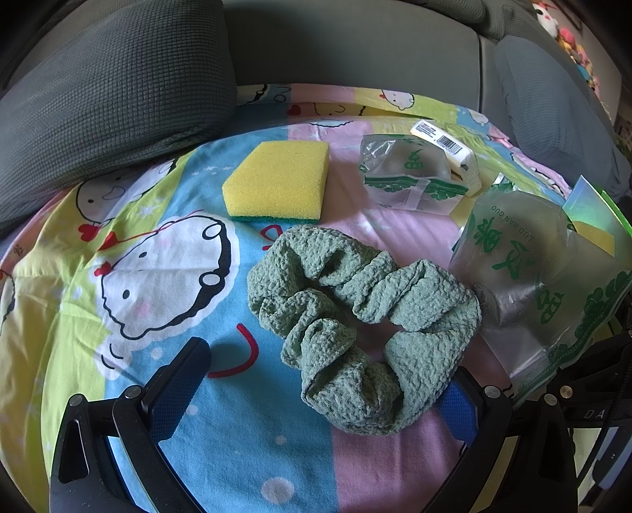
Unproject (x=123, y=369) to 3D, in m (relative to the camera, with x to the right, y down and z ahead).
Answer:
(-0.106, 0.055, 0.096)

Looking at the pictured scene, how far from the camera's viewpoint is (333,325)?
86 mm

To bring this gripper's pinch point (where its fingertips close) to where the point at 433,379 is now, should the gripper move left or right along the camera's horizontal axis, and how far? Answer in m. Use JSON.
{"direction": "right", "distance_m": 0.044}

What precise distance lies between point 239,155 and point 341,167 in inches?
5.02

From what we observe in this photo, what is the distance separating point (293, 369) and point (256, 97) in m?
0.48

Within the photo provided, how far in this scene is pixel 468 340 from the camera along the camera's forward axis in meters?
0.07

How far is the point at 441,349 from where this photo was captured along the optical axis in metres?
0.08

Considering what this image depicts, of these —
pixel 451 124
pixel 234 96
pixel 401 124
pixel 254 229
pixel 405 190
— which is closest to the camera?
pixel 405 190

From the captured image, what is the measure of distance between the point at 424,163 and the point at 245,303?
0.14m

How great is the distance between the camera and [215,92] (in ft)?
0.83

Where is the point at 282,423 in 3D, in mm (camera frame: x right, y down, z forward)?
(-13, 66, 90)

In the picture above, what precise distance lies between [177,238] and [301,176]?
0.10 m

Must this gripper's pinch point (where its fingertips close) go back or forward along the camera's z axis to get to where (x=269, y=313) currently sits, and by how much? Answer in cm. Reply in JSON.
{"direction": "back", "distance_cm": 2.3}

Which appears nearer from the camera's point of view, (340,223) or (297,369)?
(297,369)

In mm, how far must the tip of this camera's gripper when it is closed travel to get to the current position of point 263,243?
63

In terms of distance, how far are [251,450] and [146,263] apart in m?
0.14

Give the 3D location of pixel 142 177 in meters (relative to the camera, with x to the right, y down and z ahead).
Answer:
(-0.243, -0.131, 0.266)

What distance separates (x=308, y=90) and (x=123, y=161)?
1.177ft

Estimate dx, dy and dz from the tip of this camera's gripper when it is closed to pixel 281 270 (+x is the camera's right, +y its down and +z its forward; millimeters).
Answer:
(-14, -35, -21)

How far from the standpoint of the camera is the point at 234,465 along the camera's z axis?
0.247 ft

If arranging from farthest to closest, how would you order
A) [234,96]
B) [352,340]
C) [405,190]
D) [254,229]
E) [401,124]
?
[401,124]
[234,96]
[254,229]
[405,190]
[352,340]

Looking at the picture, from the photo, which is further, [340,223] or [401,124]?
[401,124]

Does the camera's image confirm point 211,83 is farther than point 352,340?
Yes

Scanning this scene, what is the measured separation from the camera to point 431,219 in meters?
0.17

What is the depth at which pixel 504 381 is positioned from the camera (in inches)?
3.60

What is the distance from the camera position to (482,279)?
0.283 ft

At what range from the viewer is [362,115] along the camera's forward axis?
1.450 ft
